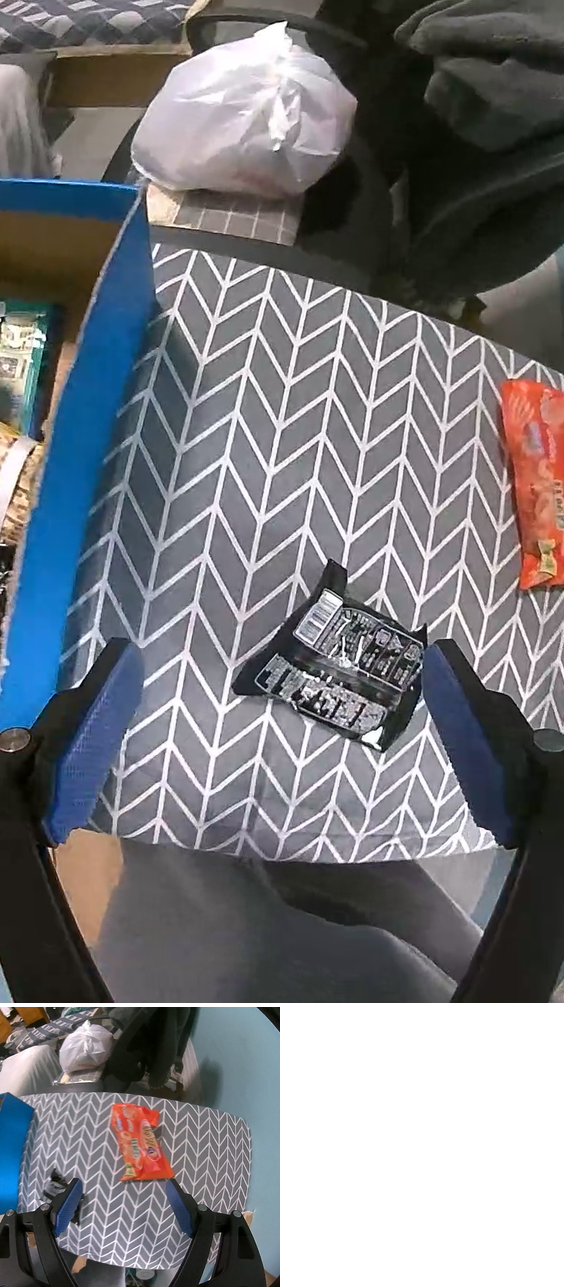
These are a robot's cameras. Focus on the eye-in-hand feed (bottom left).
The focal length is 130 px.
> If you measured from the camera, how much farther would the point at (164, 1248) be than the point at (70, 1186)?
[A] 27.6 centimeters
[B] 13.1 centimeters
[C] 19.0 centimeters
B
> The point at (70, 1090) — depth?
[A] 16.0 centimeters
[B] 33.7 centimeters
B
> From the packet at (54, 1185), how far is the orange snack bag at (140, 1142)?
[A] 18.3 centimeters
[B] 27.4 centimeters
A
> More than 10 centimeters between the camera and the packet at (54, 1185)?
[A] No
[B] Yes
B
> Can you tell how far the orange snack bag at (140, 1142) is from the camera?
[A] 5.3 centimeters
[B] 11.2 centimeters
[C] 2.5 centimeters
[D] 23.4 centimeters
D
